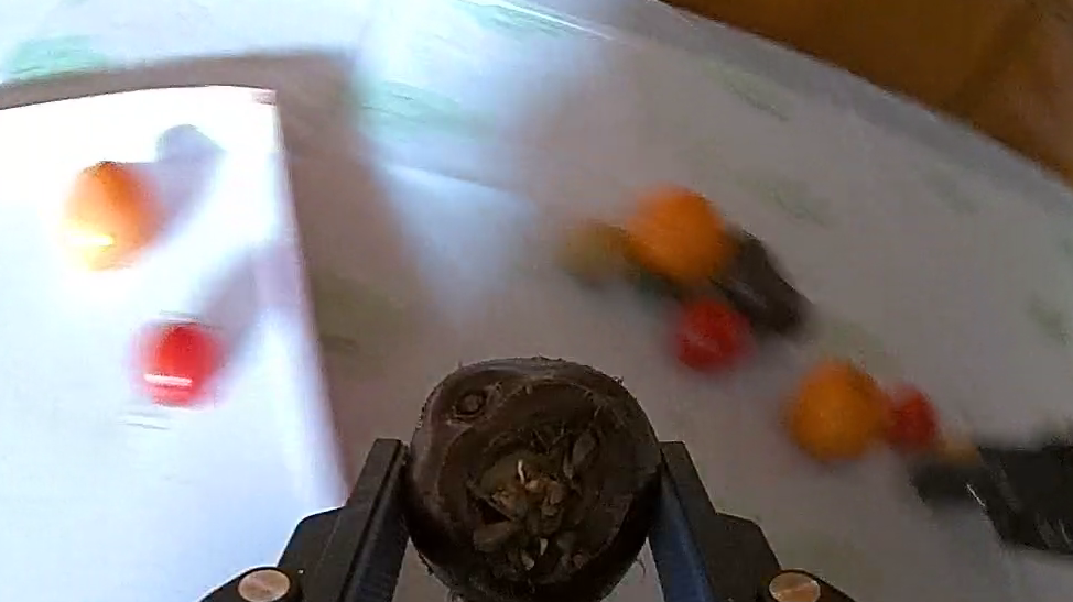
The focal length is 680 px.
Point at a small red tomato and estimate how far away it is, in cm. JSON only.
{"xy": [711, 334], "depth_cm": 25.1}
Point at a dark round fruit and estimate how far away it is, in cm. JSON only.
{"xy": [533, 462], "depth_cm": 10.0}
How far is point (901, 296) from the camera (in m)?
0.341
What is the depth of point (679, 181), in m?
0.334
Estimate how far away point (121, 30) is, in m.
0.285
